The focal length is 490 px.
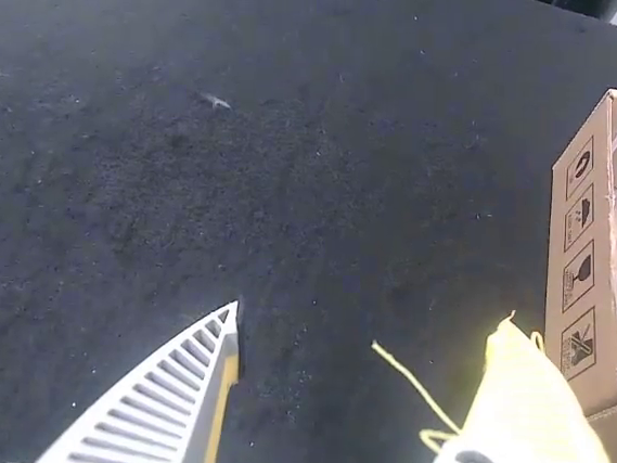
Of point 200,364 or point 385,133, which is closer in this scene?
point 200,364

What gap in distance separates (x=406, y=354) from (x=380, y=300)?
0.078 ft

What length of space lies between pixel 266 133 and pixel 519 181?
4.92 inches

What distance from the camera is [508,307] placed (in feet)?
0.69

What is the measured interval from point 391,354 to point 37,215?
0.16 m

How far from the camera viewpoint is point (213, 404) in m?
0.10

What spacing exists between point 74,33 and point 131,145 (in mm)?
75

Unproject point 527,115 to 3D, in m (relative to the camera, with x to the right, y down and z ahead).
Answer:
(0.113, -0.060, 0.260)

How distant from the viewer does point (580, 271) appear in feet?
0.62

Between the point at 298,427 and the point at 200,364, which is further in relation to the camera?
the point at 298,427

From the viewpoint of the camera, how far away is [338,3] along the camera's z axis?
280 mm

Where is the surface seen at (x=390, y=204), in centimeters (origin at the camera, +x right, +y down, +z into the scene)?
(3.8, -1.3, 22.9)

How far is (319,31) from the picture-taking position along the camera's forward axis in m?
0.27

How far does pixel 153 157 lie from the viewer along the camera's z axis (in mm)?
225

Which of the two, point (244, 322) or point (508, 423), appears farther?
point (244, 322)

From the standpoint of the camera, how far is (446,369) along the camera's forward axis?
0.20m

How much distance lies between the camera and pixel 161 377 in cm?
9.8

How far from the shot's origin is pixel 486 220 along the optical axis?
23.1cm

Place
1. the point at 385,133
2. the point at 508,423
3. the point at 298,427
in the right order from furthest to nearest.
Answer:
the point at 385,133, the point at 298,427, the point at 508,423

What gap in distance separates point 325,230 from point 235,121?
71 millimetres

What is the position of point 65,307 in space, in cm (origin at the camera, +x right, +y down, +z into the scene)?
(-9.4, 2.9, 19.0)

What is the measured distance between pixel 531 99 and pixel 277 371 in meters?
0.20

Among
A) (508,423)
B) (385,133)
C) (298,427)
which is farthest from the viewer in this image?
(385,133)
